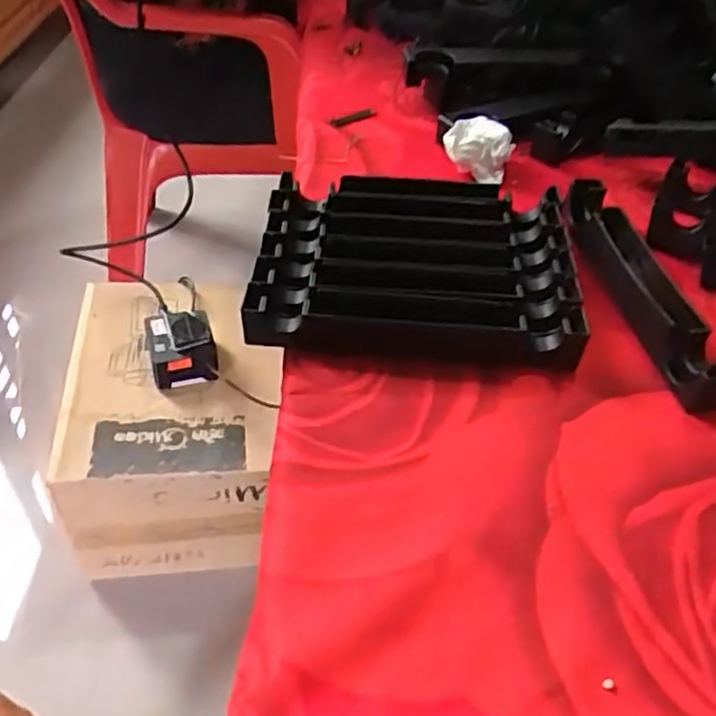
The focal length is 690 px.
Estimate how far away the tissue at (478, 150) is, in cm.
58.2
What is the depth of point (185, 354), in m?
0.787
